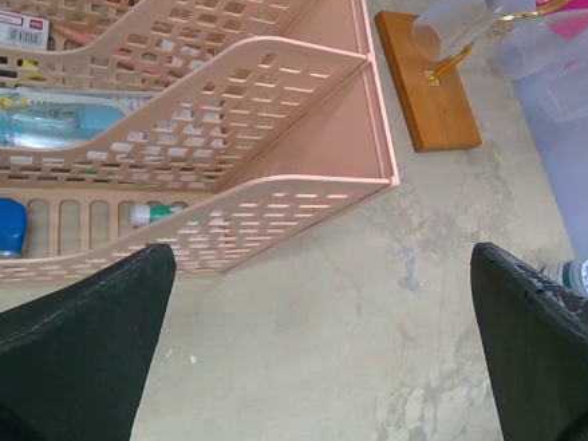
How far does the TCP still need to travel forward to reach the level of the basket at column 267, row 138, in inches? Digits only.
8.4
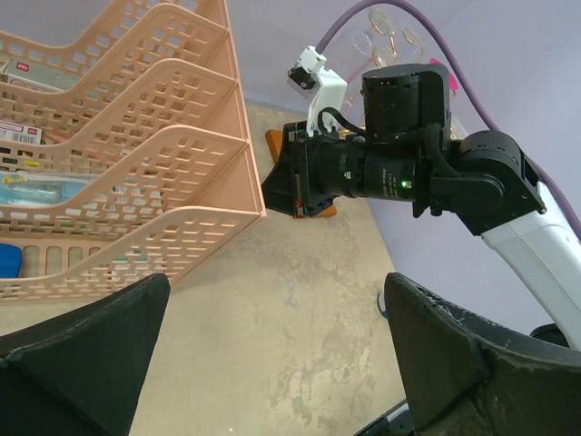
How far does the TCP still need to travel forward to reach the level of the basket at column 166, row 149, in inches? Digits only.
7.9
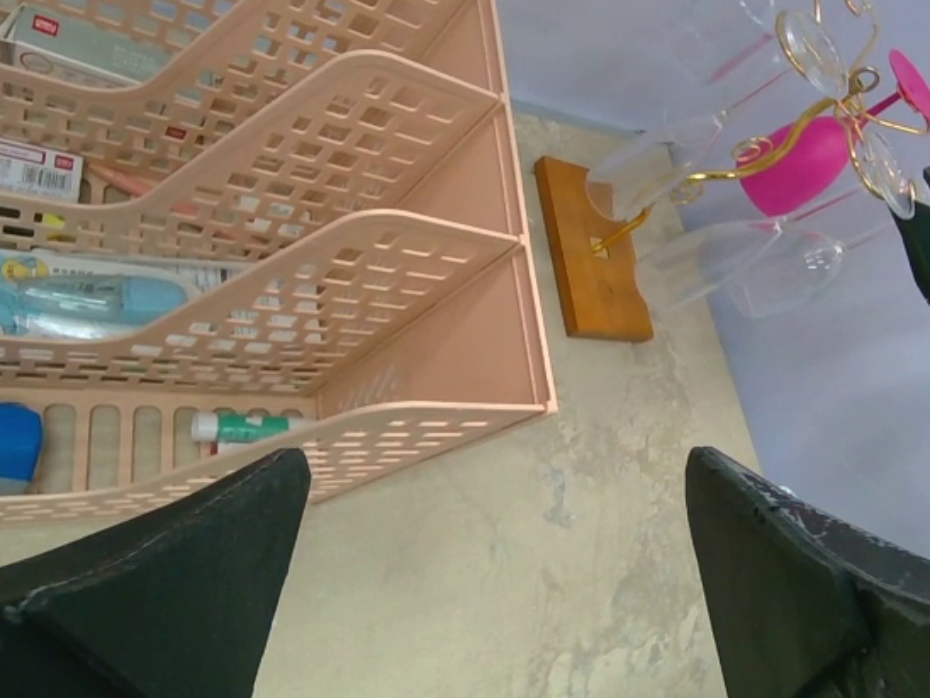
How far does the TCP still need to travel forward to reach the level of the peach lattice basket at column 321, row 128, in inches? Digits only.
8.8
